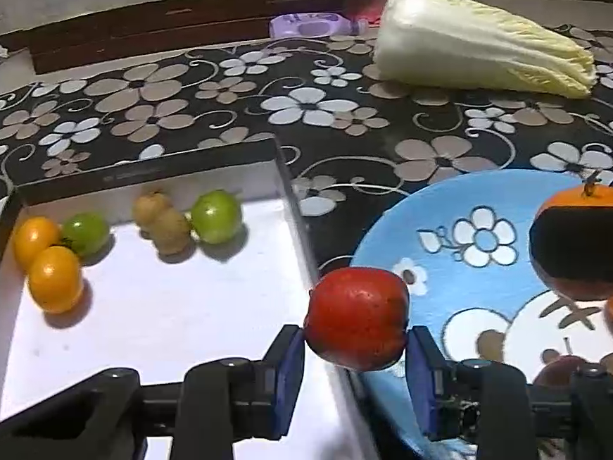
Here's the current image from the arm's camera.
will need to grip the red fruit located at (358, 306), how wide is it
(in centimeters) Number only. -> 2.9
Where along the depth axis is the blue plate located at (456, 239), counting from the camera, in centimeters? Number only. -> 29.2
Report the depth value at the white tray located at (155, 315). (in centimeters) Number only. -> 25.8
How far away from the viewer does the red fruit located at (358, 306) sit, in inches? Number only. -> 5.8
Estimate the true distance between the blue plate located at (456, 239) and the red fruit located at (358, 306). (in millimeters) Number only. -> 157
